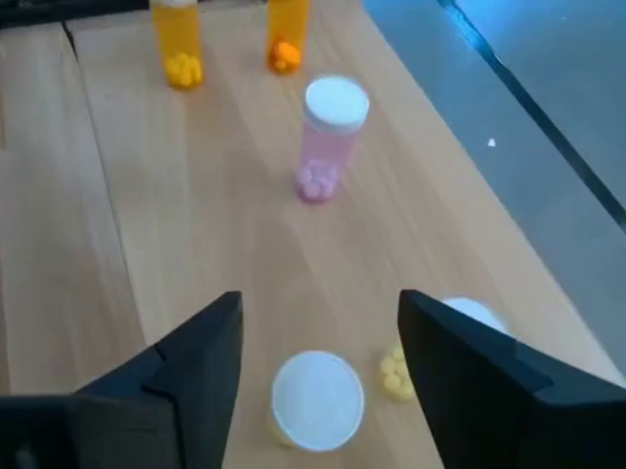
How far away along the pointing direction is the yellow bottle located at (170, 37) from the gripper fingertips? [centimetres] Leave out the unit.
15.0

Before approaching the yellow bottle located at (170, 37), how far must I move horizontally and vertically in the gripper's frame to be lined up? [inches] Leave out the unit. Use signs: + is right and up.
-2.9, 3.0

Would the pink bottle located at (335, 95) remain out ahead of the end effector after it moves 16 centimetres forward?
no

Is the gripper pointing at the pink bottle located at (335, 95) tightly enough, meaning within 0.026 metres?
no

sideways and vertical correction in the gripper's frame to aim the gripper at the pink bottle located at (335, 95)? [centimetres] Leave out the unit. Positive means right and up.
0.9, 4.9

